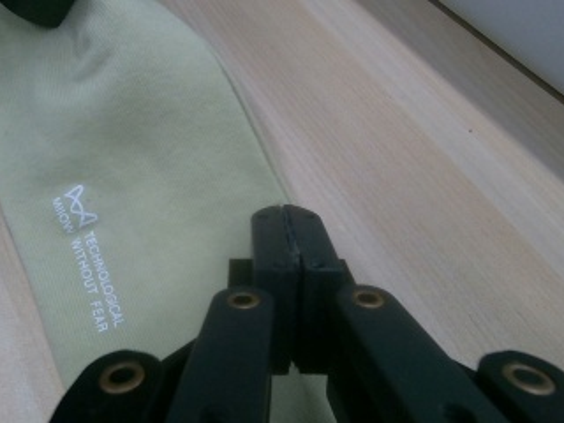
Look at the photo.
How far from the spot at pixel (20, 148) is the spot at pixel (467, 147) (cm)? Close to 15.3 centimeters.
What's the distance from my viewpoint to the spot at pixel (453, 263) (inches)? Close to 4.9 inches.
